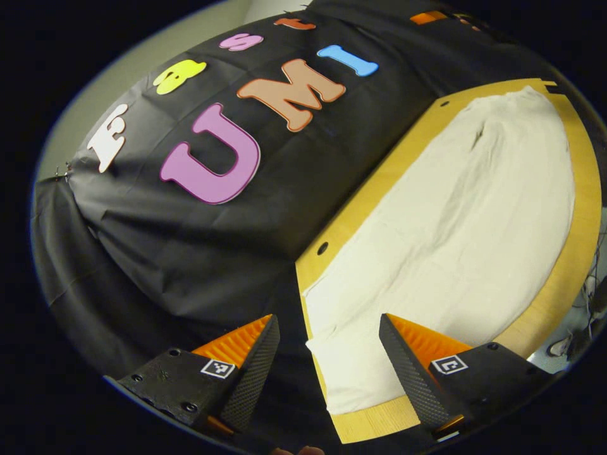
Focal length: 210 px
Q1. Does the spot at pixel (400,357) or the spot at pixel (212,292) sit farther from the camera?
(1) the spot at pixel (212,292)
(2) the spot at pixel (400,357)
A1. (1)

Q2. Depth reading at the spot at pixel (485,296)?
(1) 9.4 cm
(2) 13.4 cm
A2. (2)

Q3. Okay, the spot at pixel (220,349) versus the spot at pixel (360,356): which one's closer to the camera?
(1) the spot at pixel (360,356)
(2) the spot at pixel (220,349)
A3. (2)

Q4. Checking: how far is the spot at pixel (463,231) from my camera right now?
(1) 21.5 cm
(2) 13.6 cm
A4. (1)

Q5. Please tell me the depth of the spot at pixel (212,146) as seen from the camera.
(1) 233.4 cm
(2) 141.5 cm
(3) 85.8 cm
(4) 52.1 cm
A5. (4)

